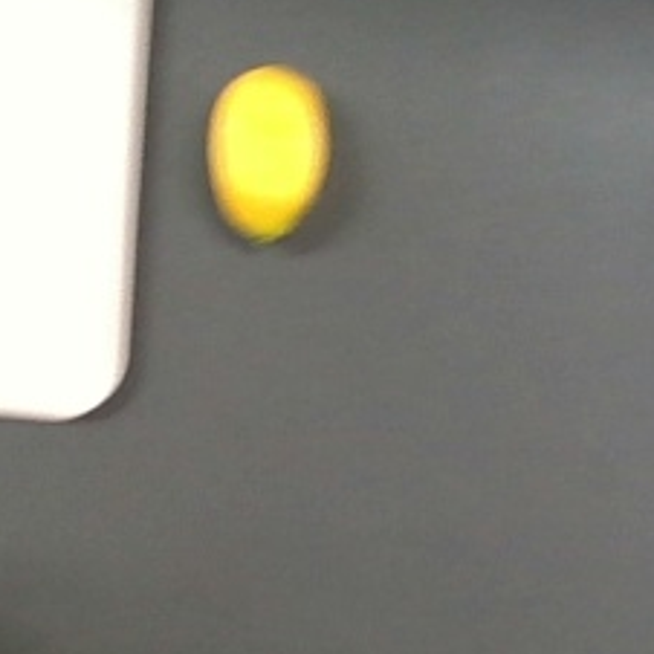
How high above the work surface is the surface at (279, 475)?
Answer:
0.0 cm.
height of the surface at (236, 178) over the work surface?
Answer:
4.1 cm.
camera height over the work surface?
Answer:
60.9 cm.
